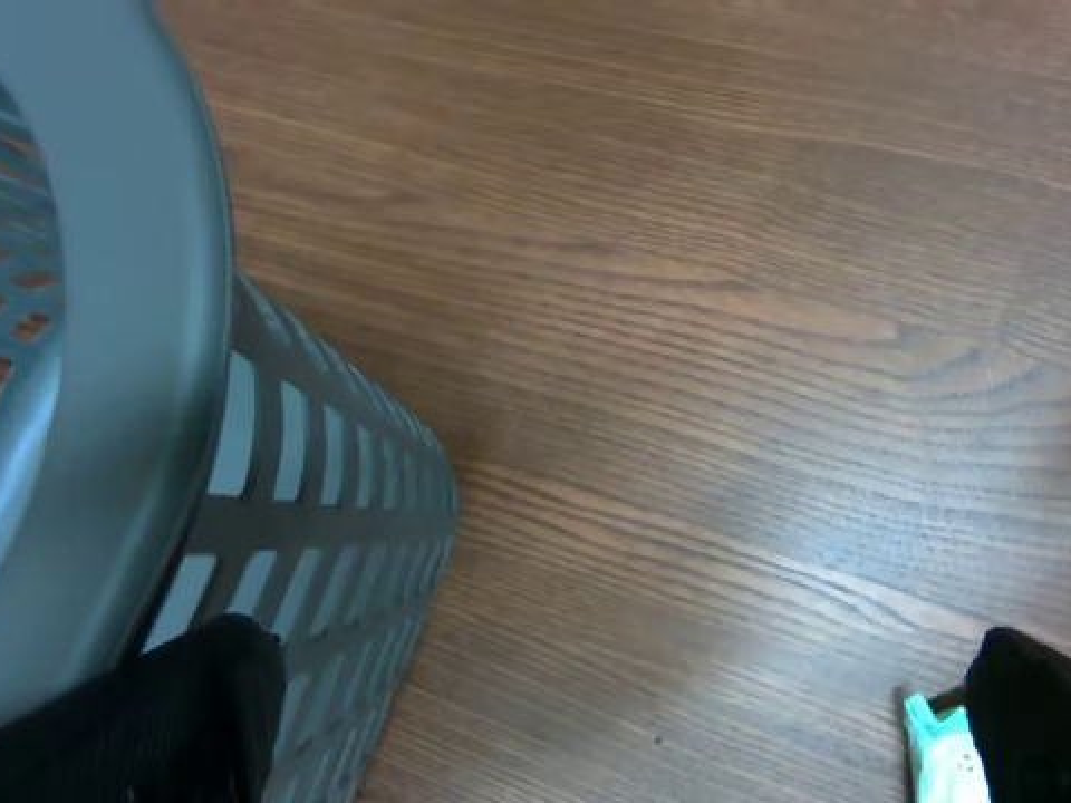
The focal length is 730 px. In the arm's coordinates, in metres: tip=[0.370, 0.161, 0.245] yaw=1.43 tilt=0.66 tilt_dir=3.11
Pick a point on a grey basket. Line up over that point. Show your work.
Grey basket: at (36, 335)
Spot straight below the gripper: (662, 580)
Offset right in the picture ~ -0.258 m
Offset up in the picture ~ 0.100 m
Picture right, in the arm's axes = (cos(yaw), sin(yaw)) = (cos(1.43), sin(1.43)) = (0.140, 0.990)
Picture up, in the arm's axes = (-sin(yaw), cos(yaw)) = (-0.990, 0.140)
Move = offset right * picture right + offset up * picture up = -0.258 * (0.140, 0.990) + 0.100 * (-0.990, 0.140) = (-0.135, -0.241) m
Goal = tip + move = (0.370, 0.161) + (-0.135, -0.241) = (0.235, -0.080) m
Distance to move = sqrt((-0.135)**2 + (-0.241)**2) = 0.276 m
Lined up before moving (within 0.02 m)? 0.276 >= 0.02, so no
